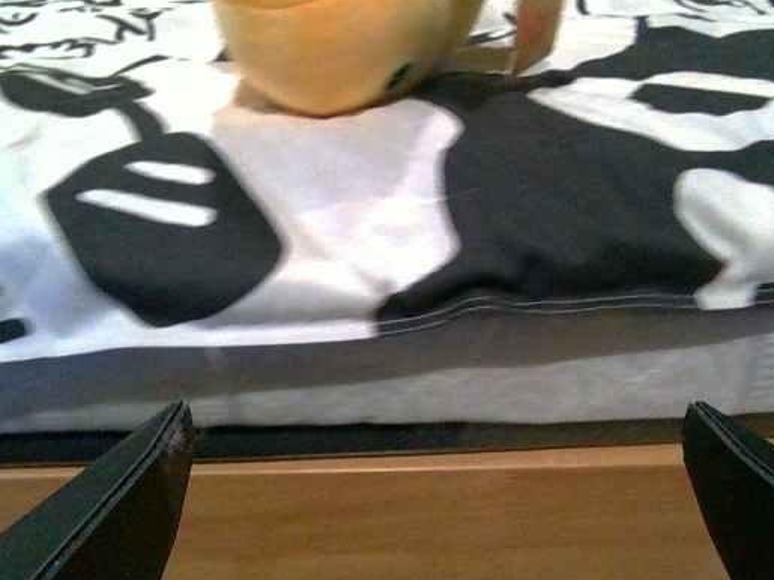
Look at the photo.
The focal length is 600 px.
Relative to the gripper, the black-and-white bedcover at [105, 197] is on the left.
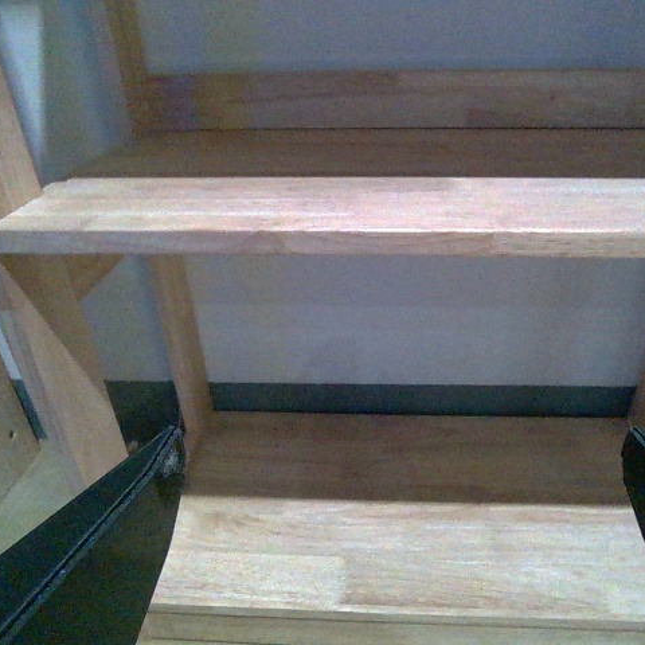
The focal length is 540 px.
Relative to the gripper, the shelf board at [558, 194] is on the right.
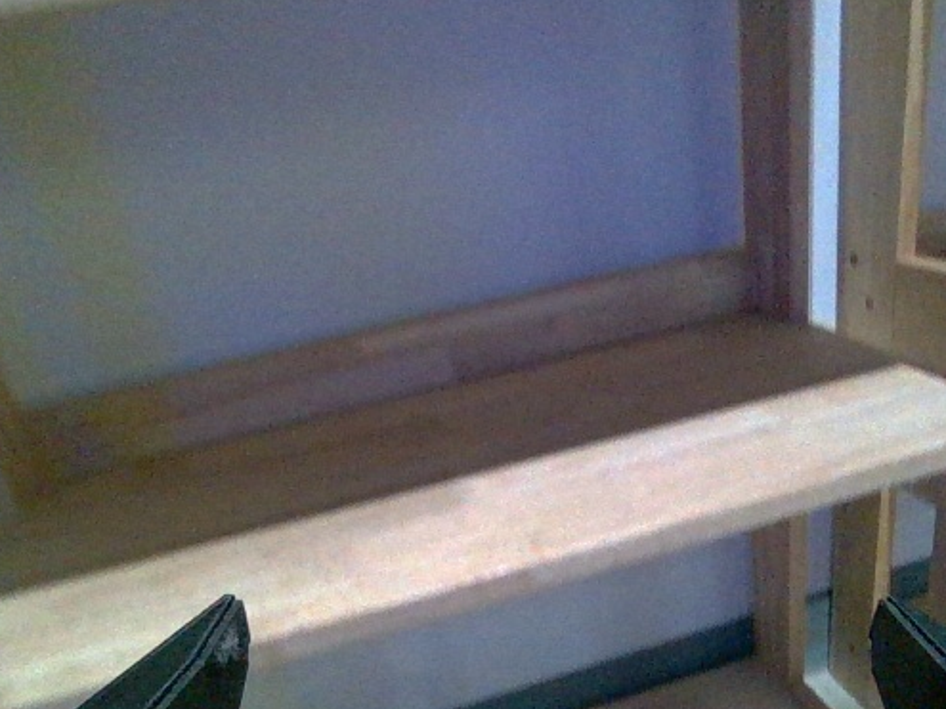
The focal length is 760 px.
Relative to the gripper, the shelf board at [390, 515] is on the left.
